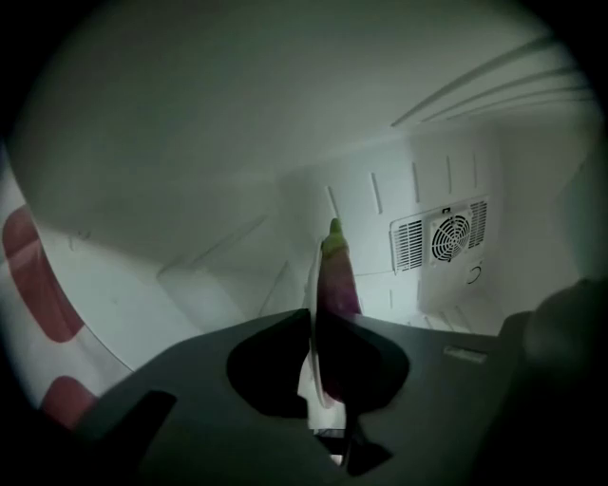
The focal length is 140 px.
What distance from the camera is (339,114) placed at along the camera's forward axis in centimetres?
14.2

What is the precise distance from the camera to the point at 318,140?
160 millimetres

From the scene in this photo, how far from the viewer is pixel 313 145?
0.534ft

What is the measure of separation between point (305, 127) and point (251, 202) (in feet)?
0.409

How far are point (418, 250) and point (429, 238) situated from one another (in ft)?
0.091

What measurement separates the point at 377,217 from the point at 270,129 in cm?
19.4

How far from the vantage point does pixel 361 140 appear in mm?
155

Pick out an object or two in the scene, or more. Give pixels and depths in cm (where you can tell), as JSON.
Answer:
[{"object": "eggplant", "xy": [337, 286]}, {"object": "open fridge", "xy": [238, 124], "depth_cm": 15.3}, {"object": "fan grille", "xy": [442, 238]}]

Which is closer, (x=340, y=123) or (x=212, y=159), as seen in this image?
(x=340, y=123)

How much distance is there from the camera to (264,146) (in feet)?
0.544

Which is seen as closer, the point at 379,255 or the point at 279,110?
the point at 279,110

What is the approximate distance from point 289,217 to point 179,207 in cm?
19.1

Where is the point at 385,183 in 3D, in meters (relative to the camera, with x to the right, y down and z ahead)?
(0.110, -0.081, 0.178)

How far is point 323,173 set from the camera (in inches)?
7.13

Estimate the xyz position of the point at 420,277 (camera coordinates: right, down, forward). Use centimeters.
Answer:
(22.3, 7.1, 23.4)

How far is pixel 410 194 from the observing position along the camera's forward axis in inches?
7.00

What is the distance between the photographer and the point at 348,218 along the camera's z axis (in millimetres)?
205

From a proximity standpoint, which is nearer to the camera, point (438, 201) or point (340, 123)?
point (340, 123)
